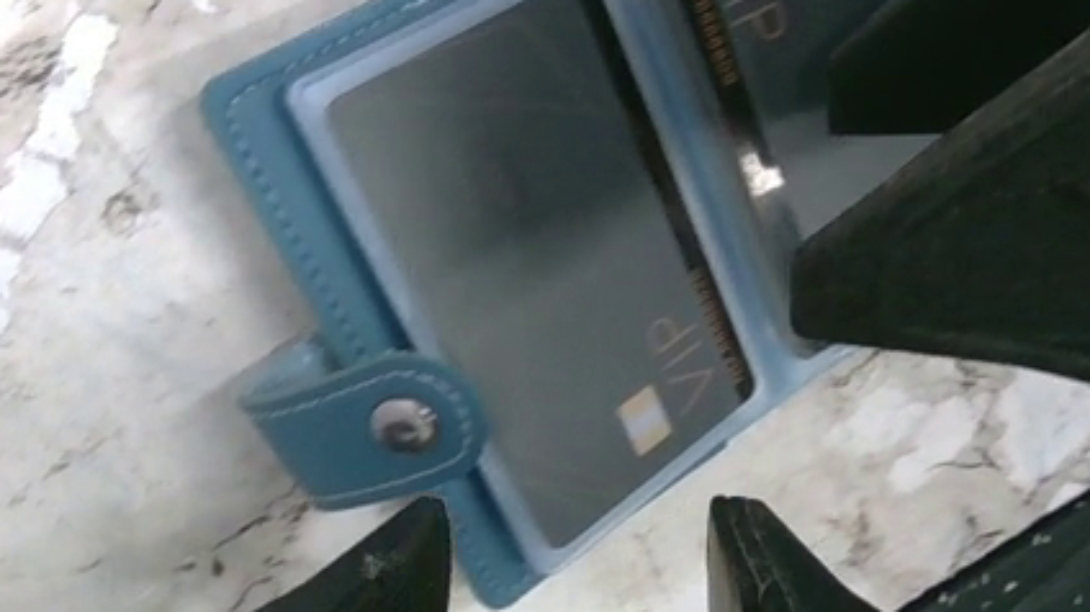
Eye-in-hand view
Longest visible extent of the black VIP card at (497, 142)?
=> It comes to about 83 mm.
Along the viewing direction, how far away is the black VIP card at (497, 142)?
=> Somewhere near 180 mm.
